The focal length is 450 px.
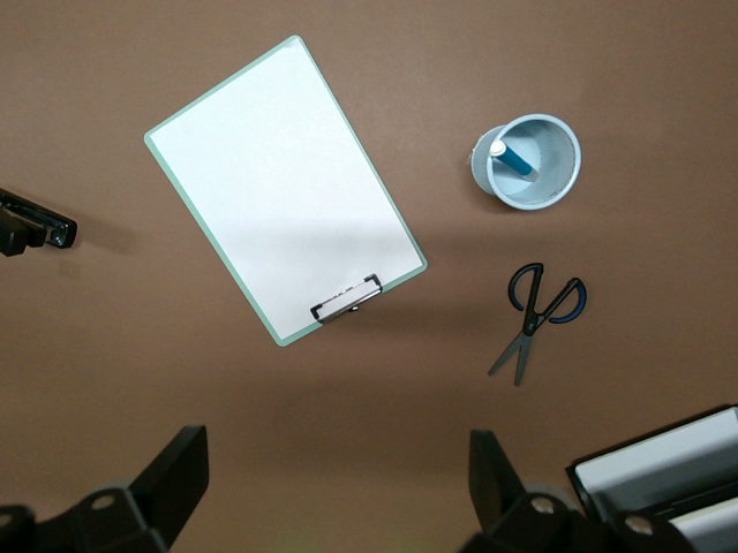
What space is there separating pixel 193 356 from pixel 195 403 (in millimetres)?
71

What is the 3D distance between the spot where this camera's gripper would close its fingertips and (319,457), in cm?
50.3

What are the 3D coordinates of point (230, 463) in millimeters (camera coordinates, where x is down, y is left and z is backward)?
(265, 202, -633)

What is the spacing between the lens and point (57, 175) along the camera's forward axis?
1.793 ft

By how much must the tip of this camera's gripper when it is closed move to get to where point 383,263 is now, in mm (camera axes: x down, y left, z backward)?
(-79, -25, -390)

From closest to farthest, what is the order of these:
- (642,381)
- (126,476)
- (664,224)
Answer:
(664,224)
(642,381)
(126,476)

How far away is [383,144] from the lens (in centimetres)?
52.3

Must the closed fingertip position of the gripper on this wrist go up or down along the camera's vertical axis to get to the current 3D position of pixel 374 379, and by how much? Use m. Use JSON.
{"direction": "down", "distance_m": 0.075}

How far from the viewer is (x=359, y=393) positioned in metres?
0.599

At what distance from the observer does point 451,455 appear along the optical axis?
615mm

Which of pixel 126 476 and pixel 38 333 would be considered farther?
pixel 126 476

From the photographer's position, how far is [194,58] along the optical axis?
1.668 feet

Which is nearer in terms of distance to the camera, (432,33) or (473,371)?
(432,33)

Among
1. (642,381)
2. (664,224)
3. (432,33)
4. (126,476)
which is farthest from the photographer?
(126,476)

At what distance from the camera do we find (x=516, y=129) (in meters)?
0.497

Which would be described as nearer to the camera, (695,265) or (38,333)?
(695,265)

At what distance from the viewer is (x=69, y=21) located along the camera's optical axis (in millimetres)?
505

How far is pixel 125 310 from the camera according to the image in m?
0.585

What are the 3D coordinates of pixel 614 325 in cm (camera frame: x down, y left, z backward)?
(6.0, -30.7, -56.3)

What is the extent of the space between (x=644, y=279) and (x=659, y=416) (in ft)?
0.634

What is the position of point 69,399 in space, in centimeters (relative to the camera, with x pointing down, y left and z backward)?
(17.0, 42.4, -62.0)

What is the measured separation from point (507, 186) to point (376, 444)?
0.383 metres

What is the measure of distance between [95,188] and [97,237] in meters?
0.062

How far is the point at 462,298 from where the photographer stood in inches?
22.17

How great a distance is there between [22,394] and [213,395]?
274 mm

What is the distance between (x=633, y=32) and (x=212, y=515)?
83.0cm

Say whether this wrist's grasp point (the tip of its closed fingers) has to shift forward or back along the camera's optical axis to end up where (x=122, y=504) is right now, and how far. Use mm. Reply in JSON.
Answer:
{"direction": "back", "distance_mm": 58}
